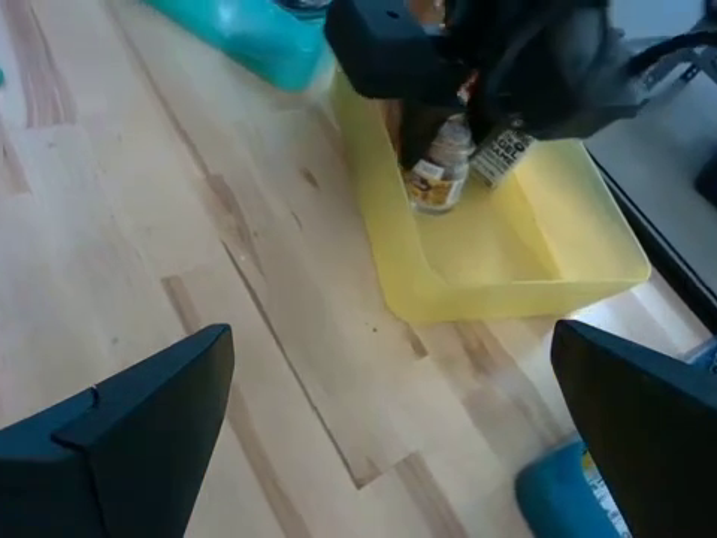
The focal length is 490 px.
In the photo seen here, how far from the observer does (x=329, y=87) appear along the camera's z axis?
0.425 m

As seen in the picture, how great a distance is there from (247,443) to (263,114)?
0.811ft

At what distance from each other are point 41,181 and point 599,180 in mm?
398

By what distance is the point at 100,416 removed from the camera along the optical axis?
2.58 inches

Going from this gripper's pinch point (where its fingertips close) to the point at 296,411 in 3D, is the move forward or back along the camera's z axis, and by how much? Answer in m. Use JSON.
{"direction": "forward", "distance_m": 0.161}

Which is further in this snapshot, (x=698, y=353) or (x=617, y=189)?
(x=617, y=189)

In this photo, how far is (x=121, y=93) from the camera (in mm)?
344

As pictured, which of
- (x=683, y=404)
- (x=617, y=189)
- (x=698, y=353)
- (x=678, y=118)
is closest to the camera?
(x=683, y=404)

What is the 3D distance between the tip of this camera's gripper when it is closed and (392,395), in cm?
19.5

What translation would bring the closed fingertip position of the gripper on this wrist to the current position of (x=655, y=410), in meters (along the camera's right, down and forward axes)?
(0.039, 0.006, -0.028)

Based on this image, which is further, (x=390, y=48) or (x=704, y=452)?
(x=390, y=48)

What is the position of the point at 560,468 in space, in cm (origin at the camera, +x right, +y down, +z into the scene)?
(10.7, 10.5, 25.7)

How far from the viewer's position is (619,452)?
0.303ft

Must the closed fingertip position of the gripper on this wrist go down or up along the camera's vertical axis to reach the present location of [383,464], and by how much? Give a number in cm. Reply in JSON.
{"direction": "down", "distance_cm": 9.0}

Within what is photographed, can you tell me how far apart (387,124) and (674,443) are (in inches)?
11.14

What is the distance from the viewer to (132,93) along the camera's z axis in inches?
13.67

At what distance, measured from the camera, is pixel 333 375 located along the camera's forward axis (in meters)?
0.289

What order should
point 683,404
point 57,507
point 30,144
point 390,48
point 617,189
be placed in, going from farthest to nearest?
point 617,189 → point 30,144 → point 390,48 → point 683,404 → point 57,507

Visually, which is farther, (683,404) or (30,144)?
(30,144)

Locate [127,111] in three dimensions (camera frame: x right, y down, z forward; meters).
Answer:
(-0.160, -0.109, 0.337)

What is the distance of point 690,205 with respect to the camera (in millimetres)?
2258

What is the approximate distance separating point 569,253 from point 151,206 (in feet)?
1.088

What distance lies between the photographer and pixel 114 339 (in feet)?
0.843

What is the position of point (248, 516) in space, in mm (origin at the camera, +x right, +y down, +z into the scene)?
(-53, 119, 236)

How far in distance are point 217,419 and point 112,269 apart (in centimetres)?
21.3

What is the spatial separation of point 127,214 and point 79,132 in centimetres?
7.0

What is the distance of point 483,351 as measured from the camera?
0.334 metres
